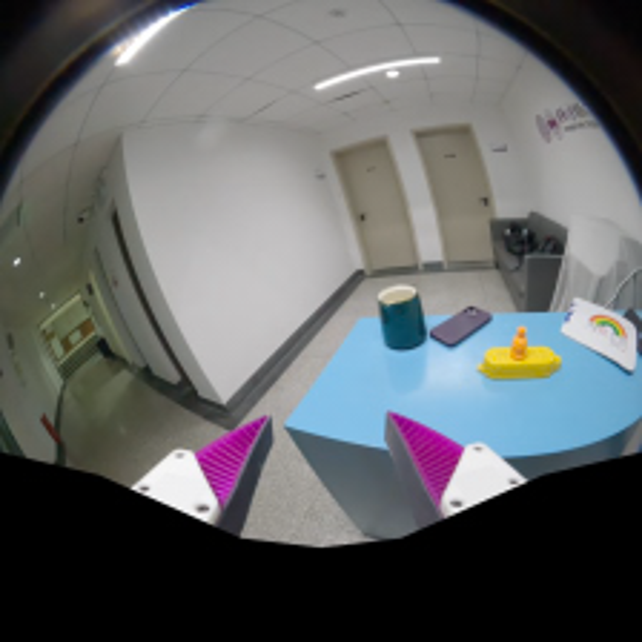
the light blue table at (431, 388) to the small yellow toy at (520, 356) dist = 0.18 metres
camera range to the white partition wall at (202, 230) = 1.70 metres
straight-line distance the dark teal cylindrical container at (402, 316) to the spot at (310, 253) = 2.54 metres
